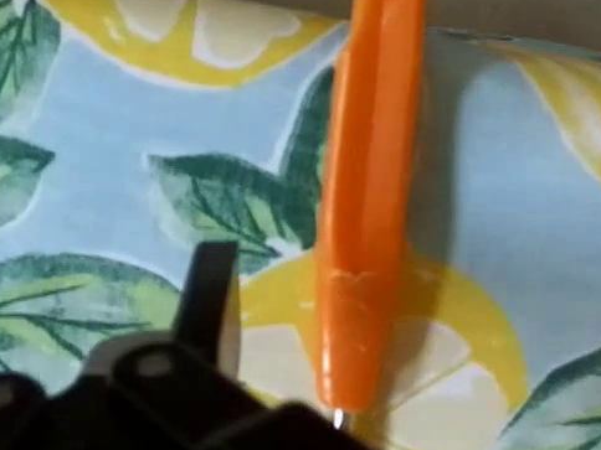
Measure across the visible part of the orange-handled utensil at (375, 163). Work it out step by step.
Physical span ≈ 1.6 cm
Endpoints: (326, 158), (410, 167)
Span in the image = sqrt((410 - 326)^2 + (167 - 158)^2) = 84 px
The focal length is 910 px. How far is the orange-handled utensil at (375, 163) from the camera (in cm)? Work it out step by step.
Distance = focal length * physical span / span in the image = 910 * 1.6 / 84 = 17.3 cm
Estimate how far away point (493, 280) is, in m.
0.20
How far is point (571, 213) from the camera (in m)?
0.20
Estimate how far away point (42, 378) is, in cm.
19.1
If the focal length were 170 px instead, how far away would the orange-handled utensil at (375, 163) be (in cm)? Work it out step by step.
Distance = focal length * physical span / span in the image = 170 * 1.6 / 84 = 3.2 cm
